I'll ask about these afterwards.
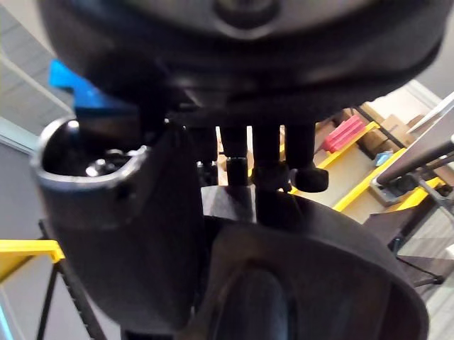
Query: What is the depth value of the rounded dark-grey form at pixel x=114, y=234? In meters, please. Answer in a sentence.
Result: The camera is separated from the rounded dark-grey form at pixel x=114, y=234 by 0.048 m.
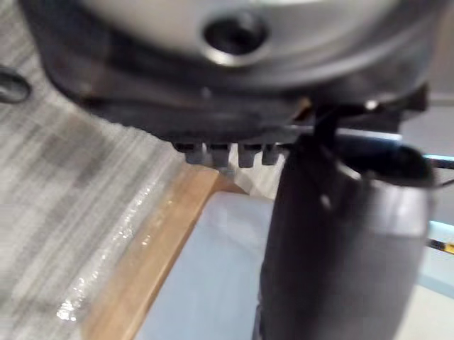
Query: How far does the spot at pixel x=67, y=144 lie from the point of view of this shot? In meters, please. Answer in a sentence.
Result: The z-distance from the camera to the spot at pixel x=67, y=144 is 0.508 m.
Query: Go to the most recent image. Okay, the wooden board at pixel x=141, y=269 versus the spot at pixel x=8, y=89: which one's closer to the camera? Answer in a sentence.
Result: Between the wooden board at pixel x=141, y=269 and the spot at pixel x=8, y=89, the one closer to the camera is the spot at pixel x=8, y=89.
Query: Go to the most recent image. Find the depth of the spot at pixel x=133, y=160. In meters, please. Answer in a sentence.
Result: The scene depth at the spot at pixel x=133, y=160 is 0.623 m.
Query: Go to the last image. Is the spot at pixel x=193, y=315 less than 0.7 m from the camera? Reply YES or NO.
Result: YES
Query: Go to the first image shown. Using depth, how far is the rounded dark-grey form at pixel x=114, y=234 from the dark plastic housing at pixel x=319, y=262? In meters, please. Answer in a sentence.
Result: The vector from the rounded dark-grey form at pixel x=114, y=234 to the dark plastic housing at pixel x=319, y=262 has a length of 0.071 m.
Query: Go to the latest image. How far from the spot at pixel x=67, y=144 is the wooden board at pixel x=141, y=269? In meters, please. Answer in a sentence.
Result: As the crow flies, the wooden board at pixel x=141, y=269 to the spot at pixel x=67, y=144 is 0.367 m.
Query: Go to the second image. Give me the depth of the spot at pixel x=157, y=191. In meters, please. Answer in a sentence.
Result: Looking through the camera, the spot at pixel x=157, y=191 is about 0.673 m away.
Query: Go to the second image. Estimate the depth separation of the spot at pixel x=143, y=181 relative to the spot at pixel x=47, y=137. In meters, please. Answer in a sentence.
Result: Seen from the camera, the spot at pixel x=143, y=181 lies further off than the spot at pixel x=47, y=137 by about 0.177 m.
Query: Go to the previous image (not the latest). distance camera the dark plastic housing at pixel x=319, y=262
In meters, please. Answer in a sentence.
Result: In camera coordinates, the dark plastic housing at pixel x=319, y=262 has a depth of 0.082 m.
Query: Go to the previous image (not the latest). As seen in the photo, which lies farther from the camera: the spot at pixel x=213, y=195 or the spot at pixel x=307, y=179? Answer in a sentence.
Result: Between the spot at pixel x=213, y=195 and the spot at pixel x=307, y=179, the one lying at greater depth is the spot at pixel x=307, y=179.
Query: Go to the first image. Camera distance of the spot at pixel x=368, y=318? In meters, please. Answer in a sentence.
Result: In camera coordinates, the spot at pixel x=368, y=318 has a depth of 0.097 m.
